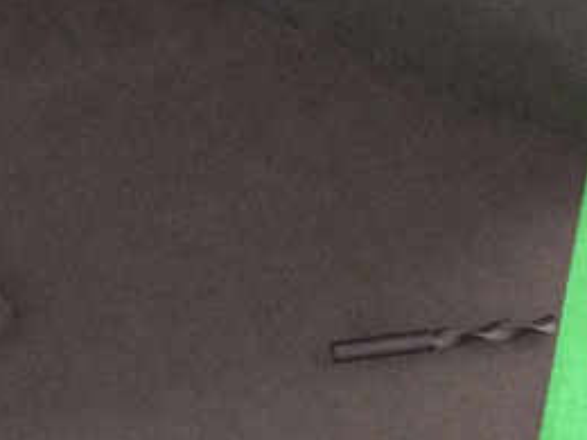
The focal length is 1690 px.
If I'm looking through this camera, how far away is point (576, 355), in mm? Just the number. Answer: 549
what is distance between point (387, 201) and point (414, 68)
Give it in mm. Just the number. Answer: 46
Distance of point (116, 269) from the lens, in mm? Just the number. Answer: 552
Tell me the distance from the camera to point (414, 68). Give it in mm. Just the number. Answer: 569
How long would a straight line from point (276, 5) to point (116, 269) be, in mm? Just the number. Answer: 103
